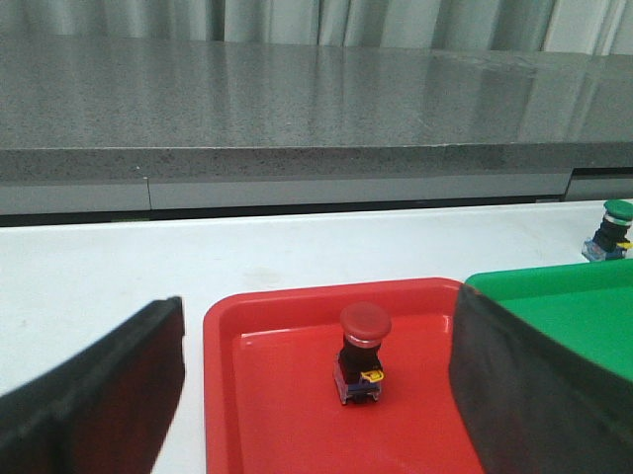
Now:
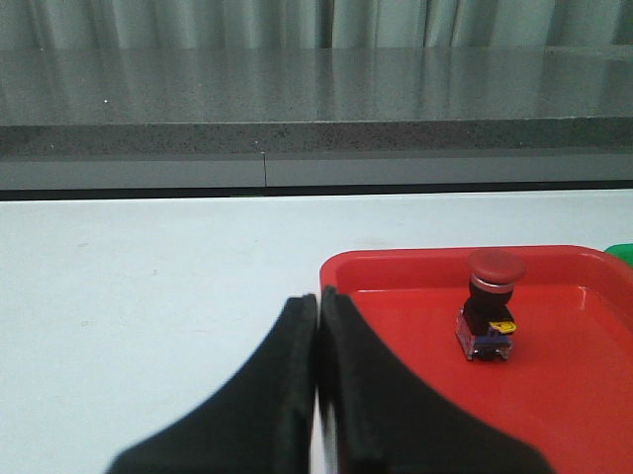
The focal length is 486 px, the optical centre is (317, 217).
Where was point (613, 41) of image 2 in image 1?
[490, 46]
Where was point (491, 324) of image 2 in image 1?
[362, 374]
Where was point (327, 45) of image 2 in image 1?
[220, 37]
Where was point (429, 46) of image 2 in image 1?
[323, 45]
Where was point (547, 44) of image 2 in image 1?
[432, 47]
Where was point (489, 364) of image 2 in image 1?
[361, 407]
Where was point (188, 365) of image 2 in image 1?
hidden
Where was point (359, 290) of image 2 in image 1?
[243, 334]
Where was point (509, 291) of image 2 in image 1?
[378, 345]
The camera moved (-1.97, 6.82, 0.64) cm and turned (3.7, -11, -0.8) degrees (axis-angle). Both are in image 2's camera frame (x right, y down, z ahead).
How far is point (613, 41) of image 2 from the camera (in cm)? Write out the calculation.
Same point in image 1: (490, 46)
Lens distortion: small
Corrected for the turn = (490, 46) rotated by (-3.7, 11, 0.8) degrees = (602, 70)
Parallax in y = 70 − 41 = 29 px
Pixels from centre = 70 − 217 = -147 px
Depth = (focal length × move down − pixels from centre × move ahead) / parallax = (486 × 6.82 − (-147) × 0.64) / 29 = (3314.52 − (-94.08)) / 29 = 3408.6 / 29 = 117.5 cm
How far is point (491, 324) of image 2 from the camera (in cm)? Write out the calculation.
Same point in image 1: (362, 374)
Lens distortion: small
Corrected for the turn = (362, 374) rotated by (-3.7, 11, 0.8) degrees = (459, 418)
Parallax in y = 418 − 324 = 94 px
Pixels from centre = 418 − 217 = 201 px
Depth = (focal length × move down − pixels from centre × move ahead) / parallax = (486 × 6.82 − 201 × 0.64) / 94 = (3314.52 − 128.64) / 94 = 3185.88 / 94 = 33.9 cm
